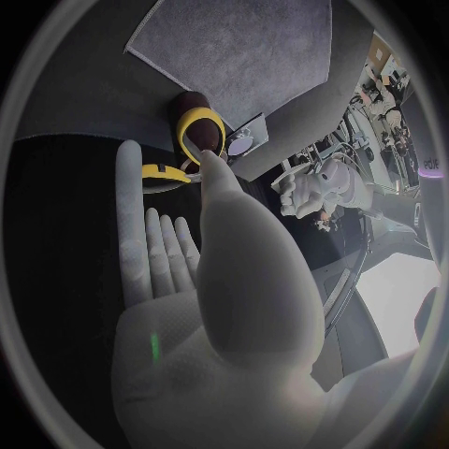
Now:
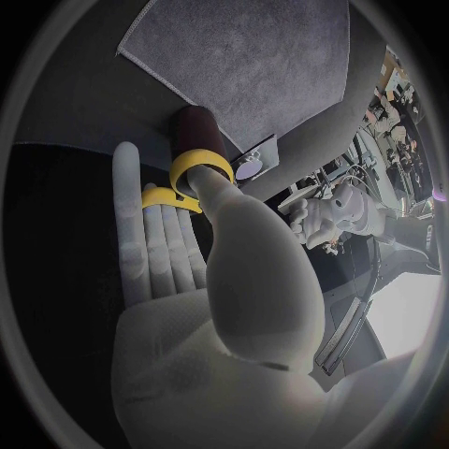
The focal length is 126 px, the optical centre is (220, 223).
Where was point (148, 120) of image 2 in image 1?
[150, 105]
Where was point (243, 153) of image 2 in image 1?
[234, 131]
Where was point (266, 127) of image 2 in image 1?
[254, 107]
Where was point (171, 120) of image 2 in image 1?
[170, 104]
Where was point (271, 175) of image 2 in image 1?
[262, 151]
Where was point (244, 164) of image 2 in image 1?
[236, 140]
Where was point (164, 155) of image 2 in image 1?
[163, 136]
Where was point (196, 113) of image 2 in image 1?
[192, 98]
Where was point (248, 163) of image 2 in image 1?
[239, 139]
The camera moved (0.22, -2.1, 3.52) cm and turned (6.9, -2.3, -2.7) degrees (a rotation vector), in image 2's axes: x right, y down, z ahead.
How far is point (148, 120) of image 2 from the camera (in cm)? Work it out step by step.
Match in image 1: (150, 105)
Lens distortion: too large to triangulate
Depth ~ 13.8 cm
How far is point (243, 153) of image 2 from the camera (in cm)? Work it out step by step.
Match in image 1: (234, 131)
Lens distortion: too large to triangulate
Depth ~ 28.6 cm
